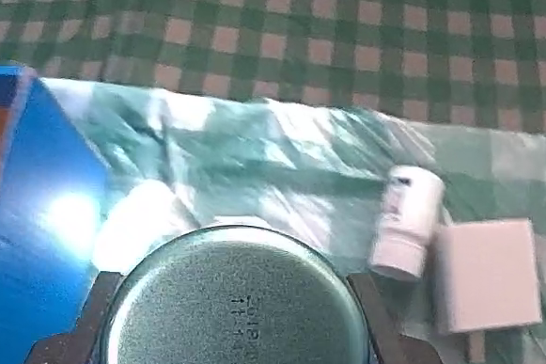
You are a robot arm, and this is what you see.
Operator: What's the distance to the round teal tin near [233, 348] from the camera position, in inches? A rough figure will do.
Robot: 3 in
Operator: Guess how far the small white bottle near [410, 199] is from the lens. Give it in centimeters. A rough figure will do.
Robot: 26 cm
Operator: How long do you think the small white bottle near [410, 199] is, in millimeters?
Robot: 53 mm
